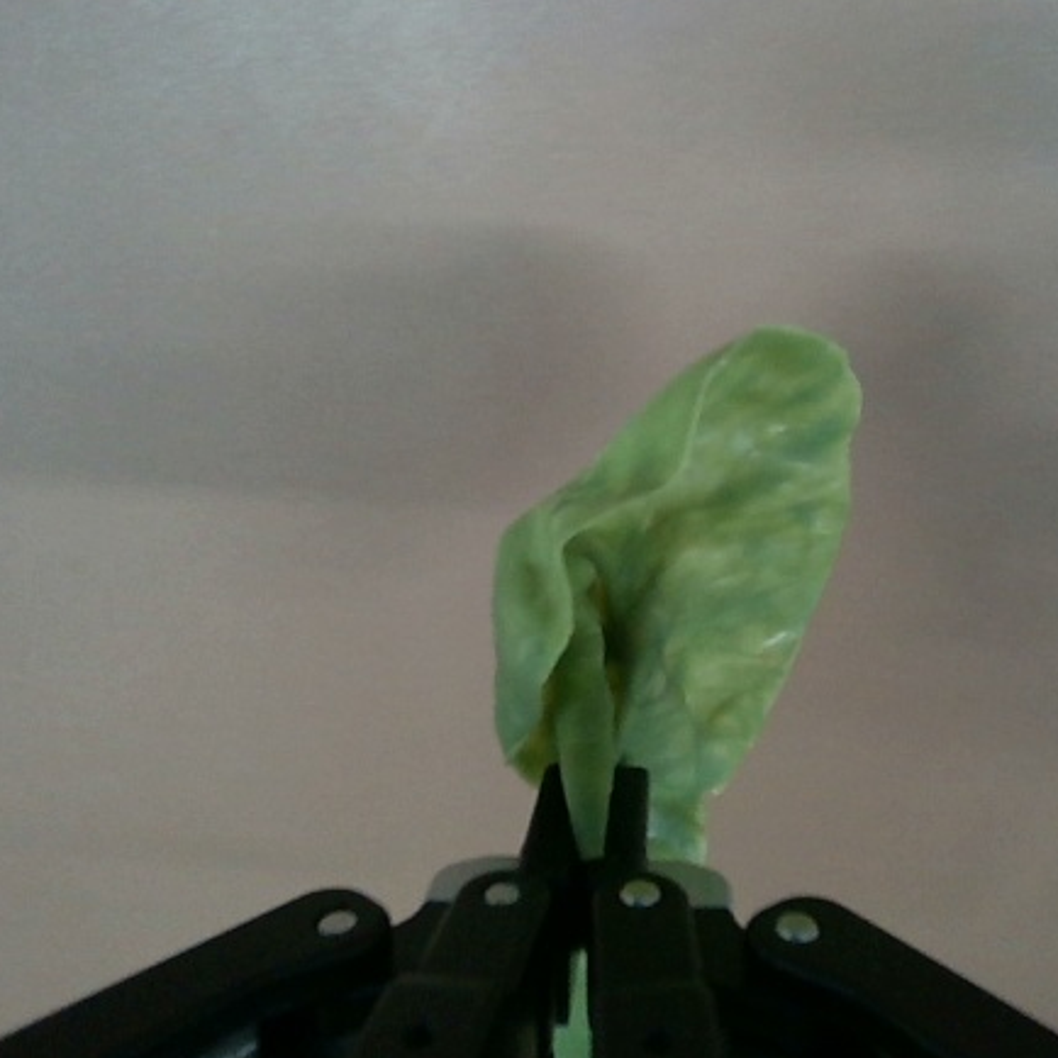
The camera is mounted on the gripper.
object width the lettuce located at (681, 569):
5 centimeters.
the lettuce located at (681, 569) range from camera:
16 centimeters.
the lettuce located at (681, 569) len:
8 centimeters.
